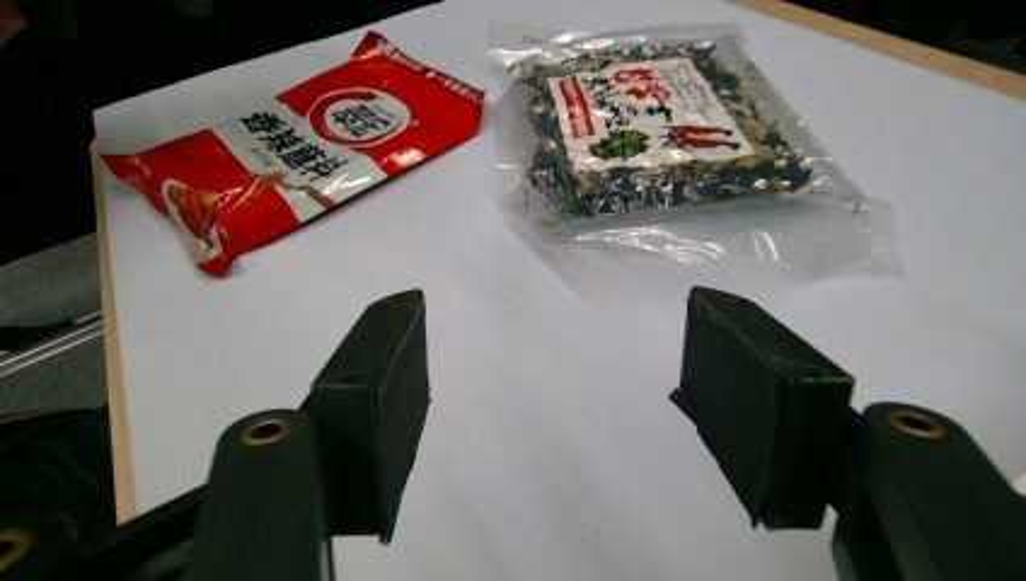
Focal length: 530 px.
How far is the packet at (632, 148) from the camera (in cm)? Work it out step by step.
Real size ≈ 18.2 cm
Endpoints: (497, 148), (823, 148)
Size in pixels = 823 − 497 = 326 px
Distance = focal length × real size ÷ size in pixels = 530 × 18.2 ÷ 326 = 29.6 cm
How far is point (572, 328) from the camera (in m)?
0.23
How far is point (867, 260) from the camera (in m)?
0.24
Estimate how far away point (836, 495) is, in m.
0.07
